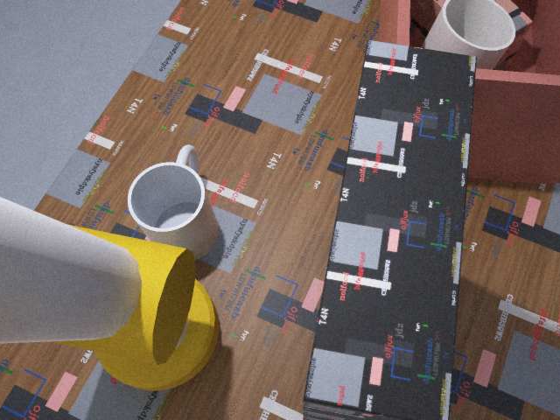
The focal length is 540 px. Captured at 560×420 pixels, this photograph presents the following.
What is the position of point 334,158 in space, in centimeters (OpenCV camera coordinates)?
(6.1, -5.7, 60.2)

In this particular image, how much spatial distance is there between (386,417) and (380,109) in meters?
0.149

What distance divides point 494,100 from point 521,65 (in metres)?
0.227

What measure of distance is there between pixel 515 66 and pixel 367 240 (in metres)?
0.494

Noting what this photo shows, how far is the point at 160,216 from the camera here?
1.897 ft

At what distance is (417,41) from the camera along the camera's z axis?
0.660 meters

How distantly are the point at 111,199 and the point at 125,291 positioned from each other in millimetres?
277

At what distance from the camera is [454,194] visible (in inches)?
10.21

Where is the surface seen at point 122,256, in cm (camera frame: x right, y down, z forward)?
(-9.7, 2.9, 34.3)

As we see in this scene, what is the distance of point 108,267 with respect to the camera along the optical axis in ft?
1.026

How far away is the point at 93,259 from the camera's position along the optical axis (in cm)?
29.4

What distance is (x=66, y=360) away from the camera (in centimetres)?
52.7

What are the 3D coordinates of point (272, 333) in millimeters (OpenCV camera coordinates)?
(-7, 120, 529)

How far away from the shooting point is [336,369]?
0.752ft

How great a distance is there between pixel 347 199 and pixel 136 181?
11.47 inches

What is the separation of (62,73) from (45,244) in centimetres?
130.9

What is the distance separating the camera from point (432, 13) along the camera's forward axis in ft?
1.984

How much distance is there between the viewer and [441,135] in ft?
0.894
